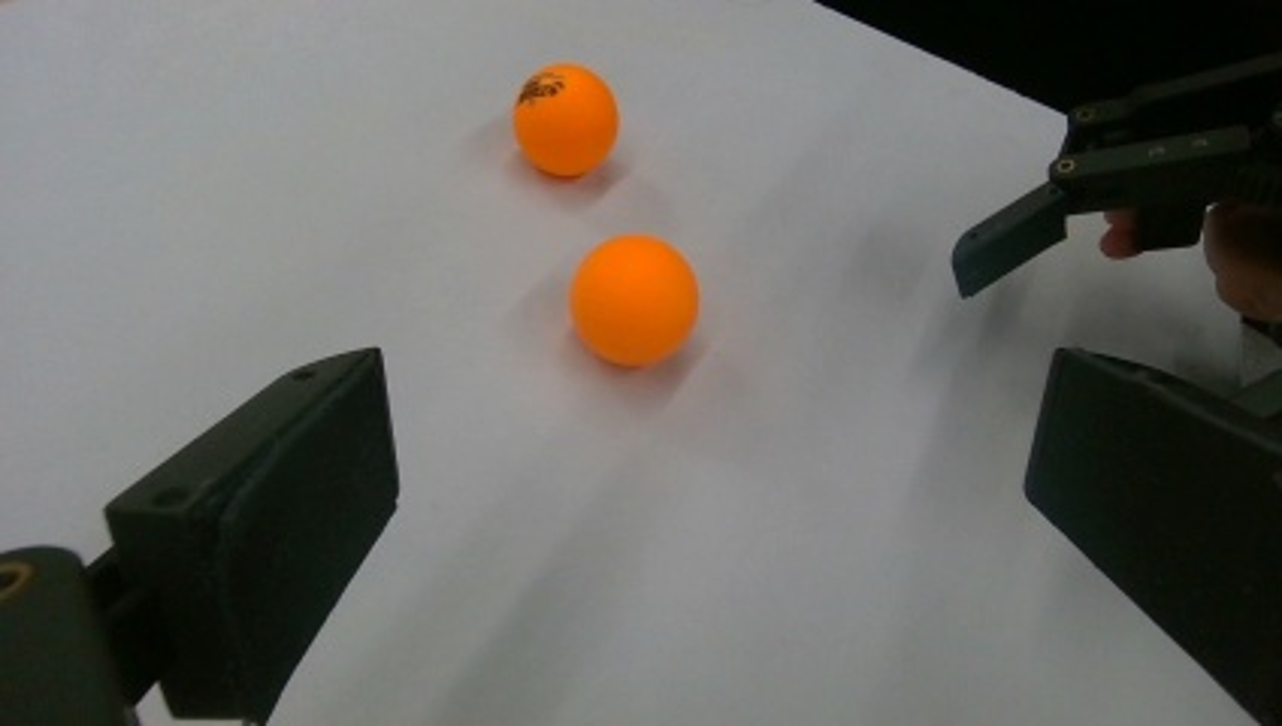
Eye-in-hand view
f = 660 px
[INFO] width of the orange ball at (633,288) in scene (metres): 0.037
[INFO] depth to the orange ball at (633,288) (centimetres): 19.1
